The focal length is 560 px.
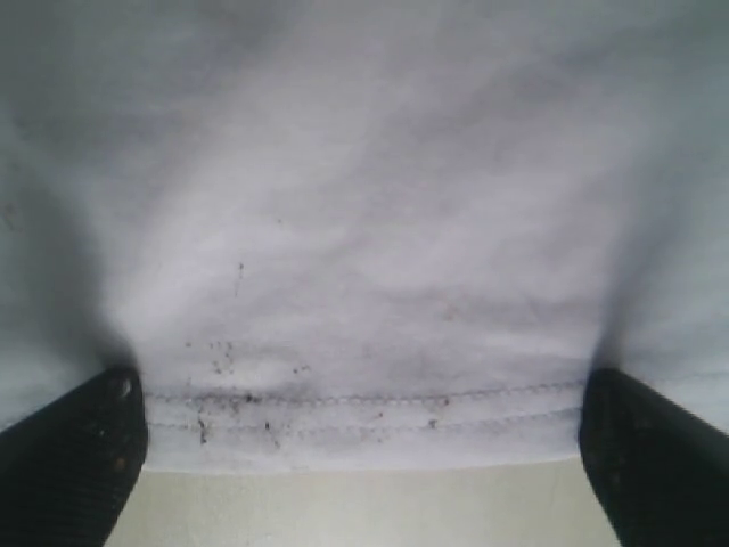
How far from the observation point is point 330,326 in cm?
11.4

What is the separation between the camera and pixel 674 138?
0.096m

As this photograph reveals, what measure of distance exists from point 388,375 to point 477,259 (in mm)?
33

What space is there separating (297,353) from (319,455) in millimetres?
24

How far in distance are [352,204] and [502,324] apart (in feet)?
0.132

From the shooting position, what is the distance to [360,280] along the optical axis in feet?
0.359

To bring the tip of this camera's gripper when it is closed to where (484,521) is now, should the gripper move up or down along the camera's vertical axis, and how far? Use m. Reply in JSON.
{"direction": "down", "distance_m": 0.029}

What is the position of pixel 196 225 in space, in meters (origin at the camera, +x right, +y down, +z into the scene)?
(-0.030, -0.005, 0.102)

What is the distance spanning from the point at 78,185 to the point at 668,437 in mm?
106

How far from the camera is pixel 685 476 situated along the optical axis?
0.087 meters

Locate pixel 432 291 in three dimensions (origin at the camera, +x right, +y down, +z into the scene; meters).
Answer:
(0.014, 0.008, 0.111)

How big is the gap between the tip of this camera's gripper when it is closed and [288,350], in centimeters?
1.9

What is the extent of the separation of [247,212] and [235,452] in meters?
0.054

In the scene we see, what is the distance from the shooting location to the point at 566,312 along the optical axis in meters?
0.113

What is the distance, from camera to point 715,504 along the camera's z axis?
3.12 inches

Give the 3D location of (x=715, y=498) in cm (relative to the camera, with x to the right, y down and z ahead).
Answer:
(5.0, 3.4, 7.9)

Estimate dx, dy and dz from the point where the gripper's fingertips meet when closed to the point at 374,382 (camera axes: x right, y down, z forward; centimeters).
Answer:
(0.3, -0.4, 0.1)

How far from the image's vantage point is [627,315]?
11.4cm

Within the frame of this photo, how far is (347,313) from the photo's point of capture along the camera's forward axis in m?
0.113

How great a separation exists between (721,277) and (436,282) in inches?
2.14

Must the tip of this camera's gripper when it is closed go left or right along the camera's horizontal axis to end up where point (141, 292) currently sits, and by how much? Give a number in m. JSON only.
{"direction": "left", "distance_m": 0.042}

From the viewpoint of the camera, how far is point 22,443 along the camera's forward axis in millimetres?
84
